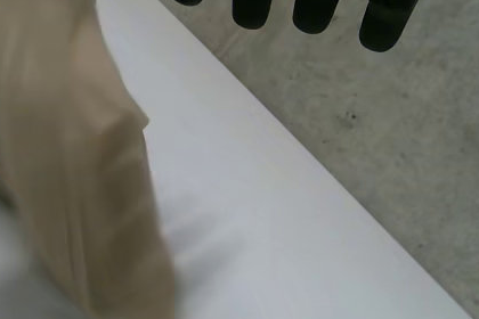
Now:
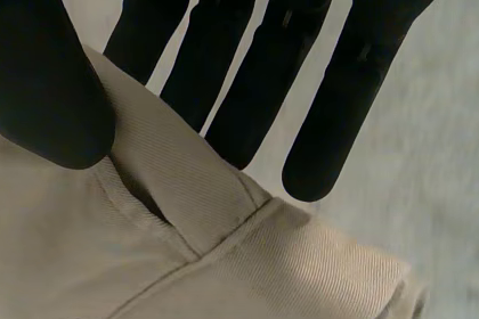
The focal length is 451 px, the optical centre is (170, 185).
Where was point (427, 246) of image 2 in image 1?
[453, 165]
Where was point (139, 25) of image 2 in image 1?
moved
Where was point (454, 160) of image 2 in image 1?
out of view
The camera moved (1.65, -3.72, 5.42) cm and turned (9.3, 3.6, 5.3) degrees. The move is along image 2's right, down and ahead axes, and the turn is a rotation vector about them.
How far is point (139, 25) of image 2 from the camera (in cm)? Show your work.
Match in image 1: it moved, so can't triangulate
Depth by eye ~ 13.1 cm
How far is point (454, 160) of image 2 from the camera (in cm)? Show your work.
Match in image 1: out of view, so can't triangulate
Depth by eye ~ 50.4 cm
